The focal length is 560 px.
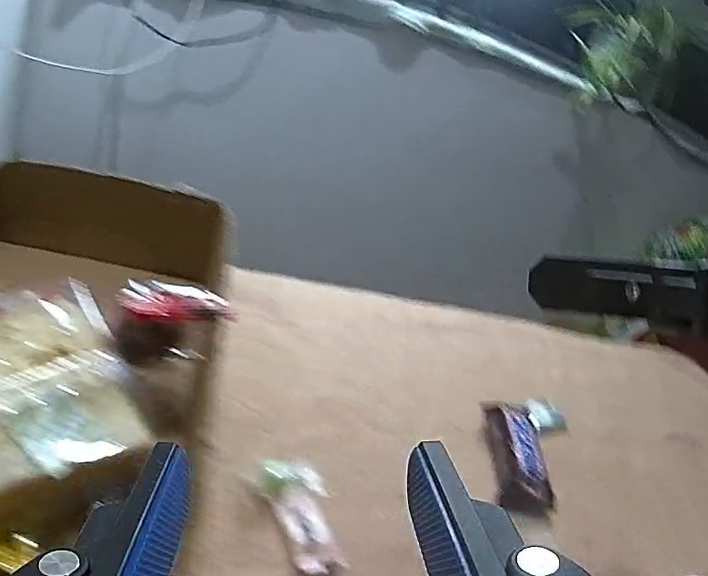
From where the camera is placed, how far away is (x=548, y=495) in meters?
0.305

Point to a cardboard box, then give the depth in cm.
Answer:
[94,217], 32.9 cm

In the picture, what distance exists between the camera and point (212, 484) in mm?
246

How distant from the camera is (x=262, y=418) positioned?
29.3cm

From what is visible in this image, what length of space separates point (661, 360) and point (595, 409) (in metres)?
0.177

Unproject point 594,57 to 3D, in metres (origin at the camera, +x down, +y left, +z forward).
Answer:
(-0.333, -0.354, 0.711)

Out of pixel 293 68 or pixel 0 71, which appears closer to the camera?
pixel 0 71

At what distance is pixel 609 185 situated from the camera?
35.73 inches

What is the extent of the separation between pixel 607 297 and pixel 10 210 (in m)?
0.342

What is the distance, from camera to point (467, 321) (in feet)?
1.471

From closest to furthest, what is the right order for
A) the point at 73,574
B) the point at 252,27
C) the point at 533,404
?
the point at 73,574 → the point at 533,404 → the point at 252,27

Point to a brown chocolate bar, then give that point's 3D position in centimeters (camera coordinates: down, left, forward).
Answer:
(517, 468), at (10.3, -9.7, 30.5)

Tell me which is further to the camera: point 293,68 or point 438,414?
point 293,68

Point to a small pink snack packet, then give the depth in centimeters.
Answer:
(304,518), 24.6 centimeters

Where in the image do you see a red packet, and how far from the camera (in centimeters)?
(167, 304), 22.7 centimeters

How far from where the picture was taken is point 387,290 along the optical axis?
3.076 ft

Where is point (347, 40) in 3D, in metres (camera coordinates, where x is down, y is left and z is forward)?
(-0.331, 0.003, 0.699)

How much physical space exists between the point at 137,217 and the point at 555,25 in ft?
4.985

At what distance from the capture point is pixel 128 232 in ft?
1.106

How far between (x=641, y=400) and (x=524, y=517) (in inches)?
8.80

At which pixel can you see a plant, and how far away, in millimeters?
(631, 35), 724 millimeters

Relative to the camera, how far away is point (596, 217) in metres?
0.942
